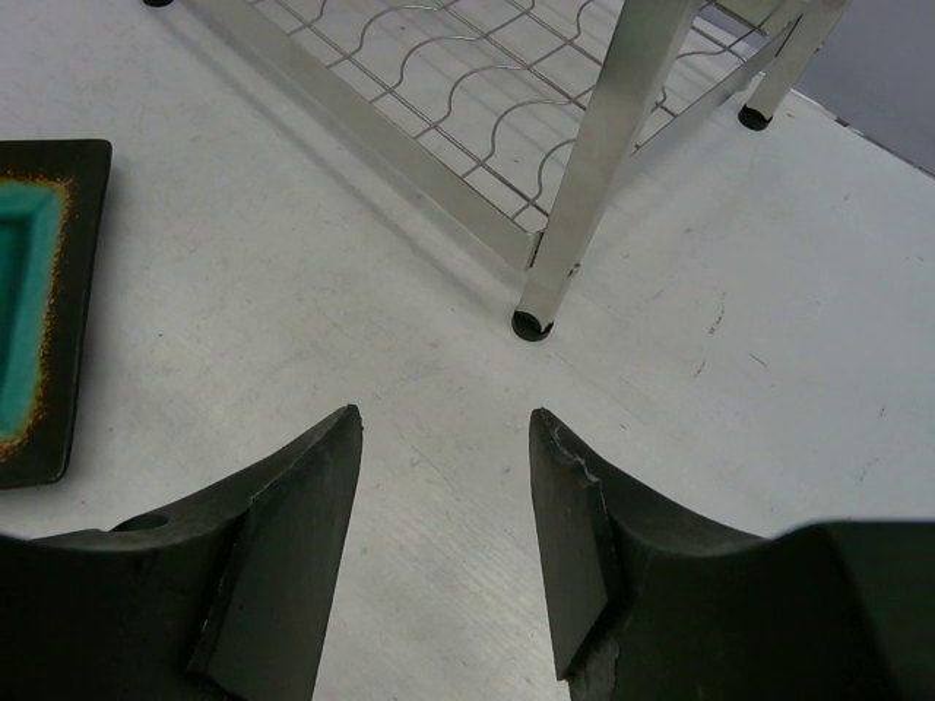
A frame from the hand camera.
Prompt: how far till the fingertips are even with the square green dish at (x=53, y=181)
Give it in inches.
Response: About 7.9 inches.

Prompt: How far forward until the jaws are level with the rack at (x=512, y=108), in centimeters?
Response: 31.2 centimeters in the pointing direction.

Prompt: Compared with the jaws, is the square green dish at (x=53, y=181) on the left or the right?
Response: My answer: left.

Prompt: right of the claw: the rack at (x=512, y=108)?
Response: Yes

